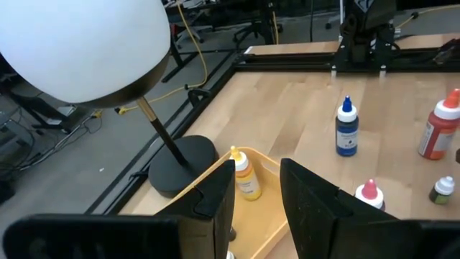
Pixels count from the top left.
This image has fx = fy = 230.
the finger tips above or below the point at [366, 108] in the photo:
below
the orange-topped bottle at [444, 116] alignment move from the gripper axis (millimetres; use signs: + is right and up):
[+277, -31]
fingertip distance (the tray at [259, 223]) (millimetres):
288
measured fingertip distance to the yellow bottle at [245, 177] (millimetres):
253
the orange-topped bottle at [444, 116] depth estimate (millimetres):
312
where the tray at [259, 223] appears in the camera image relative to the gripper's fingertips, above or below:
below
